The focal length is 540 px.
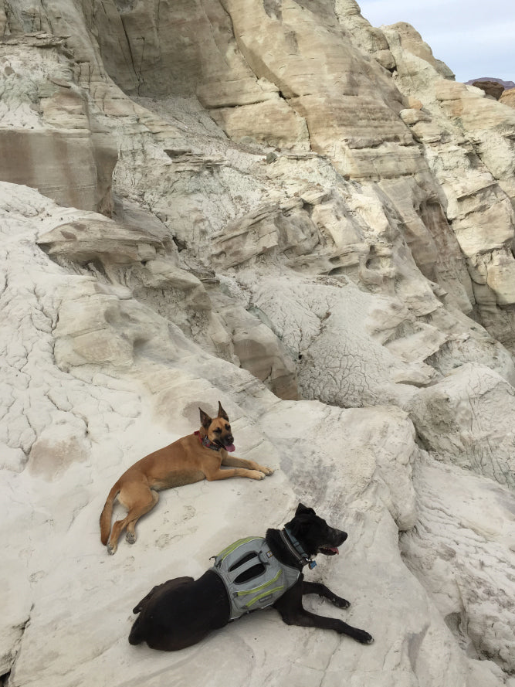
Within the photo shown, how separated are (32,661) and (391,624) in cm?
199

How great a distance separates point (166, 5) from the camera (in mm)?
16404

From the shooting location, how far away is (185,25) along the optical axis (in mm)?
16427

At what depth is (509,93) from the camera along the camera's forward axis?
4086 centimetres

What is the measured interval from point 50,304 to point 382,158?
1242cm

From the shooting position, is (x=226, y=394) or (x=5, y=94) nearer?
(x=226, y=394)

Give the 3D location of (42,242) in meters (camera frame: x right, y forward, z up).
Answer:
(-2.59, 6.54, 1.22)

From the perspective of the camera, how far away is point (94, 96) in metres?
13.6

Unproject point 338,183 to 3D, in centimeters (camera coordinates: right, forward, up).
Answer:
(221, 1465, 435)

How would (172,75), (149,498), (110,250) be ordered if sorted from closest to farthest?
(149,498) → (110,250) → (172,75)

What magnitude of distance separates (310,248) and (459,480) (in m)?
8.04

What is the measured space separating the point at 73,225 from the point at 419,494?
515cm

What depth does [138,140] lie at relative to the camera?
533 inches

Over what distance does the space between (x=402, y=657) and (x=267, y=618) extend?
771 mm

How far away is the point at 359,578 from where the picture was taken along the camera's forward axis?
3586 mm

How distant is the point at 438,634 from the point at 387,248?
11.1 m

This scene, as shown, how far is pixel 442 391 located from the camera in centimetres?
842

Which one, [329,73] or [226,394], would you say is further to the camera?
[329,73]

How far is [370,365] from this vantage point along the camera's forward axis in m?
10.4

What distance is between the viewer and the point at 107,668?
2.81 meters

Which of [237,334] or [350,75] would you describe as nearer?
[237,334]

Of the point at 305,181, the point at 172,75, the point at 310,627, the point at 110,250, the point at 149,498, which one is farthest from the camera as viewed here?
the point at 172,75

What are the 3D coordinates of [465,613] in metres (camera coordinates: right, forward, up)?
(1.59, 4.18, -2.06)
